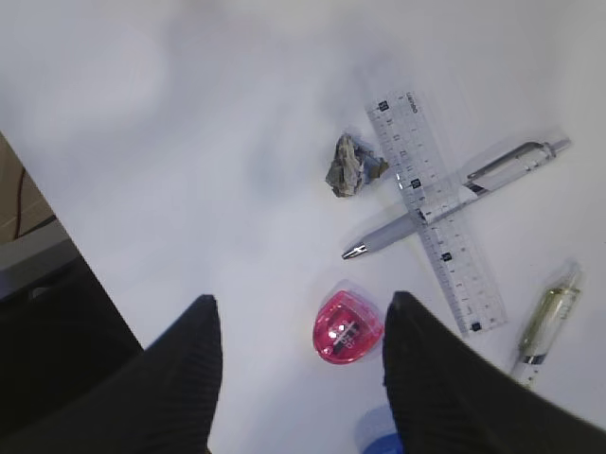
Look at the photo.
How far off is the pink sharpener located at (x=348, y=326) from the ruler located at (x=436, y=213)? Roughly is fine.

9 centimetres

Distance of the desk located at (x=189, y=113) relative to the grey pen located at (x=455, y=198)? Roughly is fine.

18 centimetres

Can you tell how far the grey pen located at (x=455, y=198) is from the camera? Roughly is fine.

28 centimetres

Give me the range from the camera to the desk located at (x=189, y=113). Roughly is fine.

31 centimetres

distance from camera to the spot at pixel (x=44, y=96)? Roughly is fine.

32 centimetres

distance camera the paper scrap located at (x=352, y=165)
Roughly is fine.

28 centimetres

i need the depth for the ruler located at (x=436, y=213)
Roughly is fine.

28 centimetres

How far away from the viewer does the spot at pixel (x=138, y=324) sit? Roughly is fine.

32 centimetres

